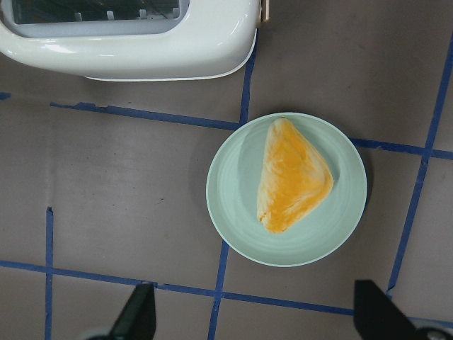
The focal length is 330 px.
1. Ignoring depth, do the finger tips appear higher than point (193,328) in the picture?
yes
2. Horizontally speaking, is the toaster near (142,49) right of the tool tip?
no
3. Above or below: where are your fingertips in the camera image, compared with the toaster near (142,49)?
below
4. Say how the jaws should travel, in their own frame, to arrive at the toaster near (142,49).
7.7 centimetres left, 14.1 centimetres up, 10.1 centimetres forward
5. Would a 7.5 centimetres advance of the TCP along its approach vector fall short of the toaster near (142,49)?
yes
